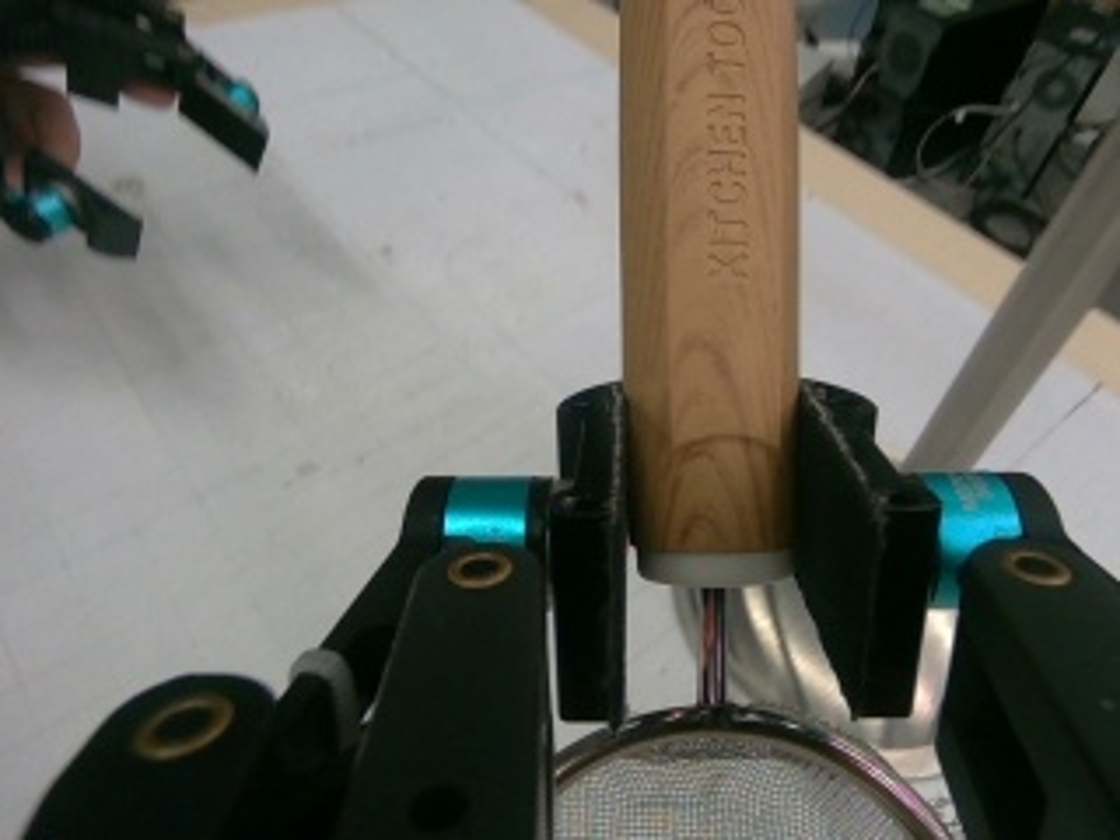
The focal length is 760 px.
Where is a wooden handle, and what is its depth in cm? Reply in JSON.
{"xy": [708, 253], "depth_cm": 9.0}
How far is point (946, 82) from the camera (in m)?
1.510
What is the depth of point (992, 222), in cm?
160.6
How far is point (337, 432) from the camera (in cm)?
32.9
